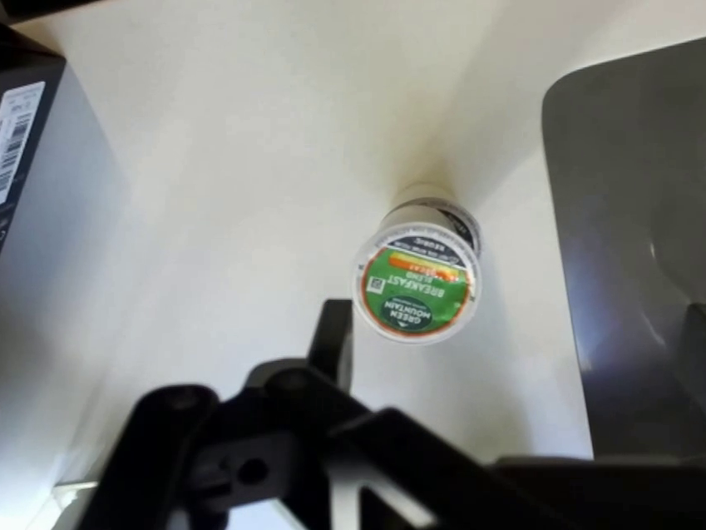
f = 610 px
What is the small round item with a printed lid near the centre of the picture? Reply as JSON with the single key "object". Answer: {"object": "coffee pod"}
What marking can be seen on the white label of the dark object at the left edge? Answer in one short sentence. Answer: The label has a barcode printed on it.
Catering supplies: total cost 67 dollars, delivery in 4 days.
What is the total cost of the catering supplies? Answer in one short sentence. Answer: The total cost is 67 dollars.
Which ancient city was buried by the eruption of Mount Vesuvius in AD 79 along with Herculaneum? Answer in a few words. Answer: Pompeii
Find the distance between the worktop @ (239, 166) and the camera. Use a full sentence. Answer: In camera coordinates, the worktop @ (239, 166) has a depth of 30.7 cm.
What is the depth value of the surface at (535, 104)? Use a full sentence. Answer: From the lens, the surface at (535, 104) is about 28.1 cm away.
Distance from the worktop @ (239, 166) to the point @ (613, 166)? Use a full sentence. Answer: In the real scene, the point @ (613, 166) and the worktop @ (239, 166) are separated by 18.5 cm, point to point.
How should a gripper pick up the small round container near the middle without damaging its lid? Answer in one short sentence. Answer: Grip it gently around the sides and avoid pressing on the lid.
